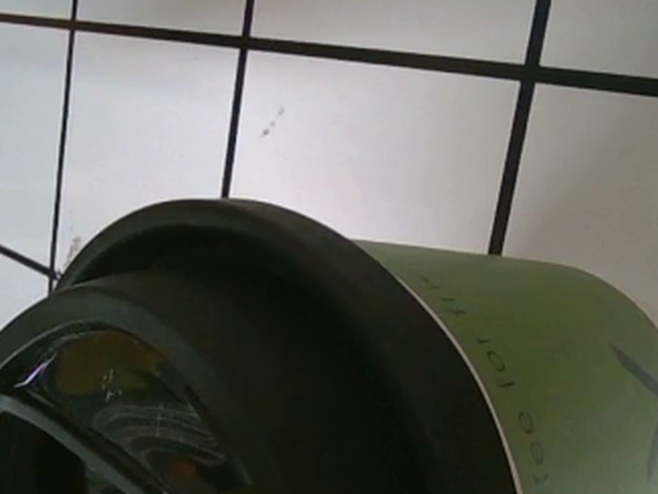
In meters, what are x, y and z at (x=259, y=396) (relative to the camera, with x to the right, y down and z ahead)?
(-0.007, 0.014, 0.076)

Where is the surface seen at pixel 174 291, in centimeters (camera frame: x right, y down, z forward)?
(-1.7, 0.5, 8.7)

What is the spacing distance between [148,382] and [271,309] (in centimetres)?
1.6

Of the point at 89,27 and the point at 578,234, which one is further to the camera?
the point at 89,27

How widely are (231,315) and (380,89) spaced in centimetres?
14.3

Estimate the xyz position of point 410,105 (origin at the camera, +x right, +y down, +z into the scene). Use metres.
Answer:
(0.021, -0.037, 0.209)

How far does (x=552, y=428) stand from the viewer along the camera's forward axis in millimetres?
96

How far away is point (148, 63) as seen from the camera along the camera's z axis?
0.283 metres

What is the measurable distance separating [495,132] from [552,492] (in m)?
0.118

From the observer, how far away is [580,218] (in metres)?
0.179

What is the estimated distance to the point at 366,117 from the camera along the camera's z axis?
21.9cm

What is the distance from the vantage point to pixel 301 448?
0.074 meters

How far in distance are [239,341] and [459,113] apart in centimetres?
13.3

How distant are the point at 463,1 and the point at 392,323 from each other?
137 mm

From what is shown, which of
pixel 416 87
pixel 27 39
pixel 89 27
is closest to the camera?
pixel 416 87

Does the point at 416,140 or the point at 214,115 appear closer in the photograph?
the point at 416,140

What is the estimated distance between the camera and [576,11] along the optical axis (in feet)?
0.585

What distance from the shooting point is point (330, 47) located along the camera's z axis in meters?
0.227

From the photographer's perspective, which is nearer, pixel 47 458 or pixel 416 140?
pixel 47 458

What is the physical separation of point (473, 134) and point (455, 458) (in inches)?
5.21

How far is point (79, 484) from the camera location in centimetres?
10.8

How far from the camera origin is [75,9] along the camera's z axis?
1.024ft

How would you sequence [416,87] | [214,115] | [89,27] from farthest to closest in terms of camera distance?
[89,27] > [214,115] > [416,87]
